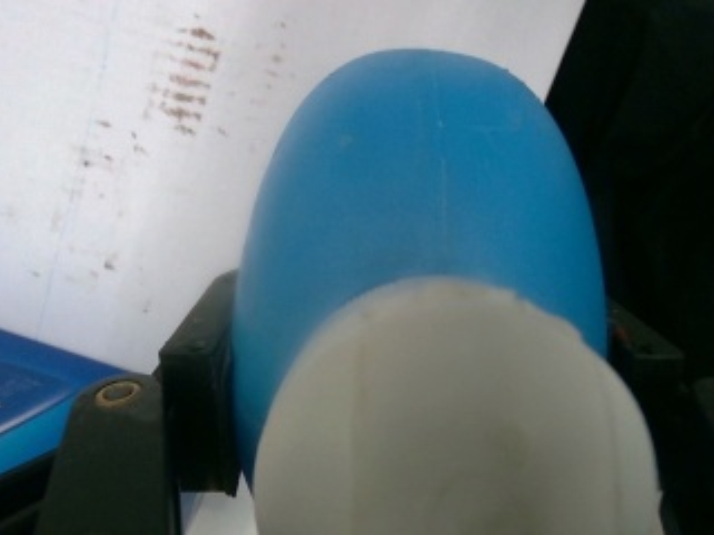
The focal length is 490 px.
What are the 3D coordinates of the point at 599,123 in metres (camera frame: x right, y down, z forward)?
(0.220, -0.131, 0.443)

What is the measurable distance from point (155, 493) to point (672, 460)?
72 millimetres

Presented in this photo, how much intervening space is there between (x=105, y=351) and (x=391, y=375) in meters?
0.376

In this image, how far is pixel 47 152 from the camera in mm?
348

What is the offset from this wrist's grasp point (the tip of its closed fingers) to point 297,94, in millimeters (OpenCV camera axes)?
(-49, -129, 225)

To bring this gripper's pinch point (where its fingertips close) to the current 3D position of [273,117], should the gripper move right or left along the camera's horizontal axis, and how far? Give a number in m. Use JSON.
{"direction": "left", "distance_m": 0.067}

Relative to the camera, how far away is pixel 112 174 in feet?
1.145

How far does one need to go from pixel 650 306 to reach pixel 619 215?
3.46 inches

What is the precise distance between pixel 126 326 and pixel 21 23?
22.8cm

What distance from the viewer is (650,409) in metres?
0.076

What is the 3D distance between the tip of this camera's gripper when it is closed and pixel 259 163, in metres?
0.259

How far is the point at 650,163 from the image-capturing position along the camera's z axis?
436mm

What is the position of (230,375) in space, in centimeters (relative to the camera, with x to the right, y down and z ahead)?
(-2.0, 1.7, 7.8)

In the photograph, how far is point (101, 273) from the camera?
361 millimetres

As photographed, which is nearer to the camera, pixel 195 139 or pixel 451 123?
pixel 451 123

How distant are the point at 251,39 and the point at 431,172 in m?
0.312

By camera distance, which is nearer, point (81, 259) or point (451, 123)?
point (451, 123)

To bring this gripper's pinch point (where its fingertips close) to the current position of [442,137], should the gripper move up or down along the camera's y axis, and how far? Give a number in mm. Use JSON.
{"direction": "up", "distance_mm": 27}

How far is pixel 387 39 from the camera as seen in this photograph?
332 millimetres

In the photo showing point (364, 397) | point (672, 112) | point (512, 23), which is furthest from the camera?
point (672, 112)

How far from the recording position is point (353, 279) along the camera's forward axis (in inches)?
2.62

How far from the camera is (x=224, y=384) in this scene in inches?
3.00

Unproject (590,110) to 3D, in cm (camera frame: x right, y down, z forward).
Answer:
(21.2, -14.3, 44.2)

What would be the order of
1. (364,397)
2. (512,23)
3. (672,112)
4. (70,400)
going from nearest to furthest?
(364,397) → (70,400) → (512,23) → (672,112)

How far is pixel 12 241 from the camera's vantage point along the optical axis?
358 millimetres

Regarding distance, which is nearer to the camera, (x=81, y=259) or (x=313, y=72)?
(x=313, y=72)

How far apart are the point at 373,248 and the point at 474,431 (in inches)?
1.07
